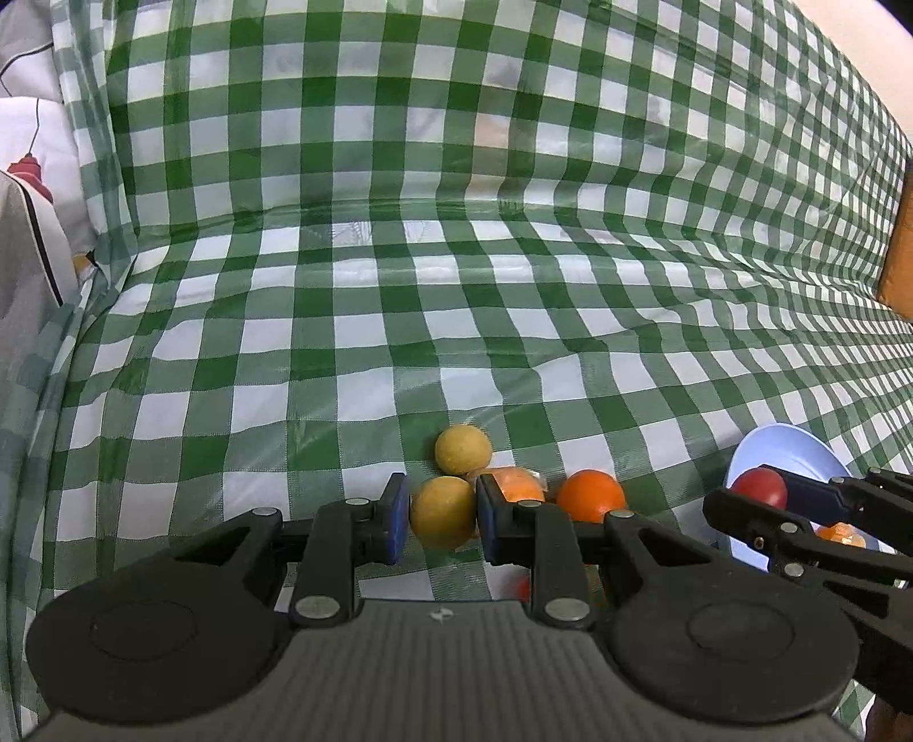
(1) If I'm looking into the lens and want the red cherry tomato seen at <762, 485> moved next to the small yellow fruit seen at <461, 449>, do I move it to my left or right?
Solution: right
(2) If a pointer landed on the red cherry tomato seen at <762, 485> when it was meant for the small yellow fruit seen at <461, 449>, which direction would correct it, right or left?
Solution: left
